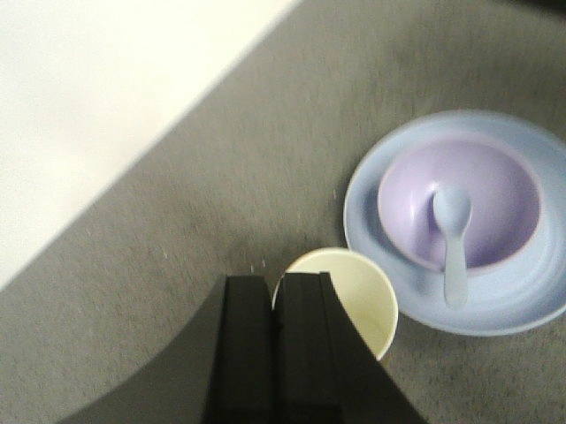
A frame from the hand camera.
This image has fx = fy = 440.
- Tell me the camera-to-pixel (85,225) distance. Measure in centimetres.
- ~58.4 centimeters
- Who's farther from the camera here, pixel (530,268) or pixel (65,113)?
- Pixel (65,113)
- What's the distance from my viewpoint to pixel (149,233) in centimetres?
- ~54.7 centimeters
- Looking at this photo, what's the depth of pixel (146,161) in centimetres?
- ~61.0 centimeters
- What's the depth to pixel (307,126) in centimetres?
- ~55.8 centimeters
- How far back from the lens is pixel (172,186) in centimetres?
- ~57.3 centimeters
